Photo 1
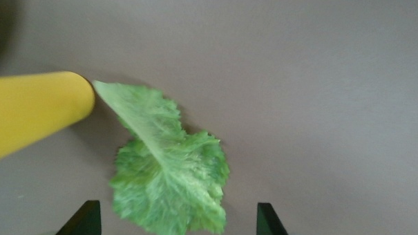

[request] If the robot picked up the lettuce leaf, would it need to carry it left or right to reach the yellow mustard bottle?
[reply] left
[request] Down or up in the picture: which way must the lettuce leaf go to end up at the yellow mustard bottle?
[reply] up
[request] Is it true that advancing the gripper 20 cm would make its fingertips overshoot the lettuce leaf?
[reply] Yes.
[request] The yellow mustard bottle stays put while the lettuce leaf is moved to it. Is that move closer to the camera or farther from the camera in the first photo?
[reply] closer
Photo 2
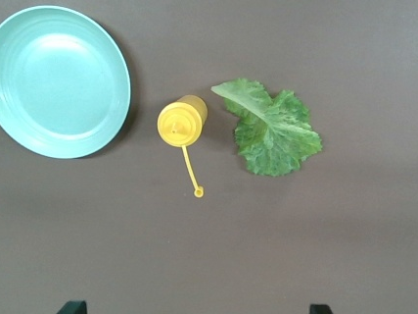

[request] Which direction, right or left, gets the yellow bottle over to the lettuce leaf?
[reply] right
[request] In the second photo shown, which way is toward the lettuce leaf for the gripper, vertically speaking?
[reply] up
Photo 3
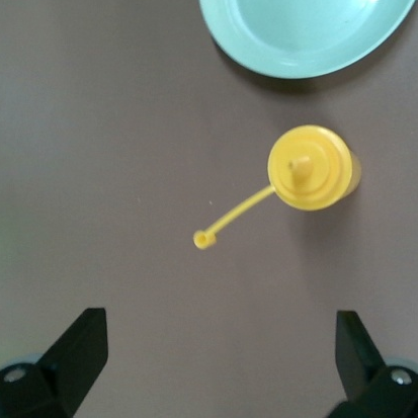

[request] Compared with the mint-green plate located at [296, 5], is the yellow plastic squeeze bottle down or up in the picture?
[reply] down
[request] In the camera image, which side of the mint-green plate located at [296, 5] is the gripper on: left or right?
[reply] left
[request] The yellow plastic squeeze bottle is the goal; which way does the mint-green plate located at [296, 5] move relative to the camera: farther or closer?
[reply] closer
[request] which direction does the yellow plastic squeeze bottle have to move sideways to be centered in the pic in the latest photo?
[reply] left
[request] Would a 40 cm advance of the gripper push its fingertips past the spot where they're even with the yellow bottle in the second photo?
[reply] Yes.
